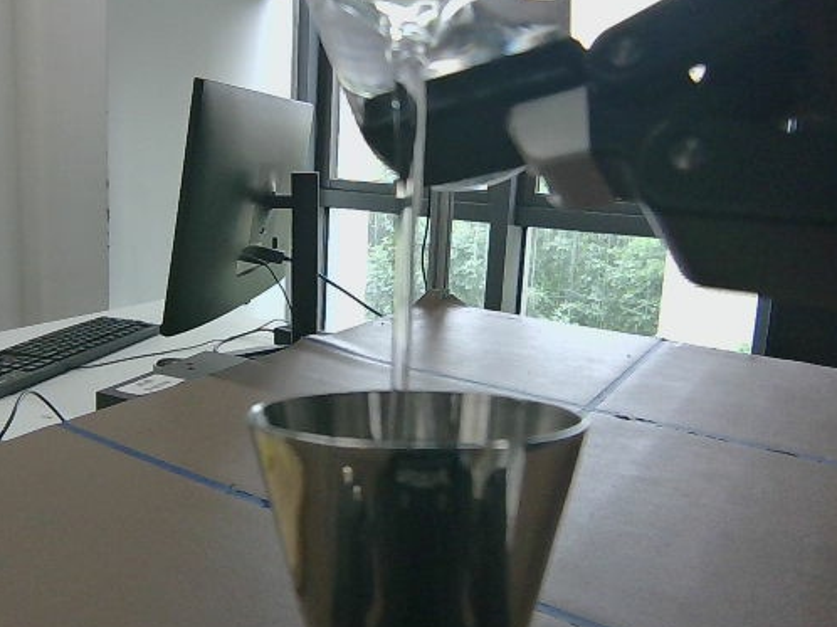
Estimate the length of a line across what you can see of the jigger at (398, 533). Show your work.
True size ≈ 7.6 cm
Edges: (279, 533), (553, 533)
Size in pixels = 553 - 279 = 274 px
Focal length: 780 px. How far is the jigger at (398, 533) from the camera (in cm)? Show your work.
Depth = focal length * true size / size in pixels = 780 * 7.6 / 274 = 21.6 cm
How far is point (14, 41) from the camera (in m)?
2.431
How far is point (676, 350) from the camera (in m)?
1.147
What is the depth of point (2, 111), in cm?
244.8
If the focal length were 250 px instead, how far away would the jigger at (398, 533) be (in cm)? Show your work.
Depth = focal length * true size / size in pixels = 250 * 7.6 / 274 = 6.9 cm
